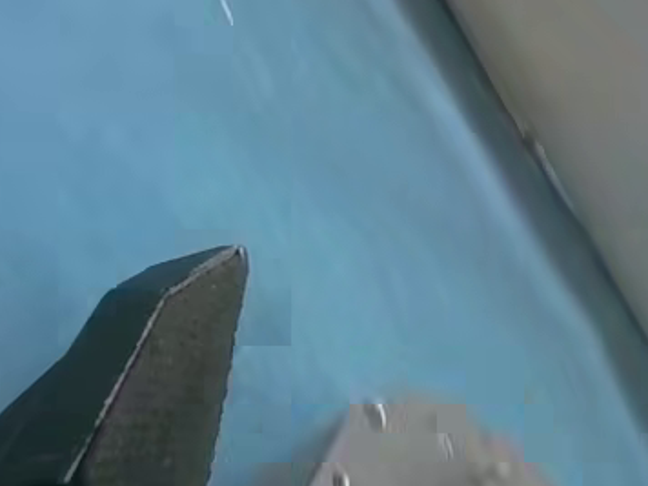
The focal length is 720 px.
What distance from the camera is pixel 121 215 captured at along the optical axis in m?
0.195

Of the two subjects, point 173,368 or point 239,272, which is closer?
point 173,368

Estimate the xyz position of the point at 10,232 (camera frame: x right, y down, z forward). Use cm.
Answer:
(-6.8, -0.3, 16.5)

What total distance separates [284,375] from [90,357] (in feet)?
0.461

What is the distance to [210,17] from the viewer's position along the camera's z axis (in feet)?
0.976

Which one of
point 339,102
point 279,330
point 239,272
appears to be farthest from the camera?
point 339,102

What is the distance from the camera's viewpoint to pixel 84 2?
0.765ft

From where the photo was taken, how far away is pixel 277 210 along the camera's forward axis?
255mm

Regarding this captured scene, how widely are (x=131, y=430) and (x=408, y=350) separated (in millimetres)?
210

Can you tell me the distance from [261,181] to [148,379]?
0.187 meters

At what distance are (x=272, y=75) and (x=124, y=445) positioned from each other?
25.8 cm

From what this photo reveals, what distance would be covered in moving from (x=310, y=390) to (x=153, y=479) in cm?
14.3

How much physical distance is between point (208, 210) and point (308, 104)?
0.114m

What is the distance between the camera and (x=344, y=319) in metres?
0.251

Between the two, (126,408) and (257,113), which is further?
(257,113)

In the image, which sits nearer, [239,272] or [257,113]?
[239,272]

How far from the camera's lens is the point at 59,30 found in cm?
21.7

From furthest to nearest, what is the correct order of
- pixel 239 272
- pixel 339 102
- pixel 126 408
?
pixel 339 102, pixel 239 272, pixel 126 408

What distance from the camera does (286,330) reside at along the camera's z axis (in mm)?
222

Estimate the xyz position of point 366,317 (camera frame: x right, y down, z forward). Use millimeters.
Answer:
(16, 27, 262)

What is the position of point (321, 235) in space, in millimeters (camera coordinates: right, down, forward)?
(0, -3, 269)

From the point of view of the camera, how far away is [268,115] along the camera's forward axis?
0.944 feet

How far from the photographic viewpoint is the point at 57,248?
173 mm
